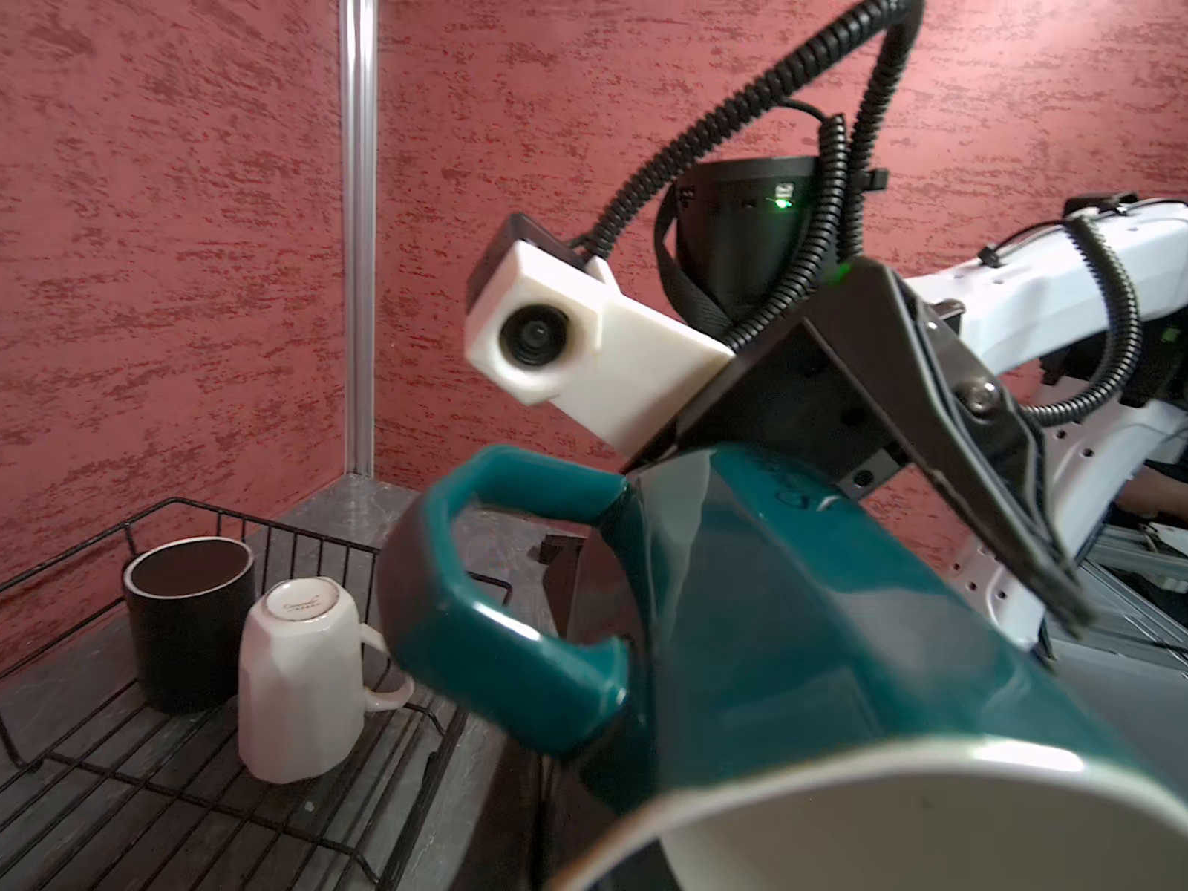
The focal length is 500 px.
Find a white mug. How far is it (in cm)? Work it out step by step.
Location: (307, 700)
Edge pixels: (248, 614), (350, 750)
Size in the image = √((350 - 248)² + (750 - 614)²) = 170 px
Real size ≈ 12.3 cm
Depth = focal length · real size / size in the image = 500 · 12.3 / 170 = 36.2 cm
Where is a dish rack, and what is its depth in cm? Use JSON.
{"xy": [84, 790], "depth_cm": 34.4}
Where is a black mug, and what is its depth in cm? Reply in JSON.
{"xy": [188, 586], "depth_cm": 38.0}
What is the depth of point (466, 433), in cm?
82.6
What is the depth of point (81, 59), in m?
0.392
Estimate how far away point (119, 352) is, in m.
0.464
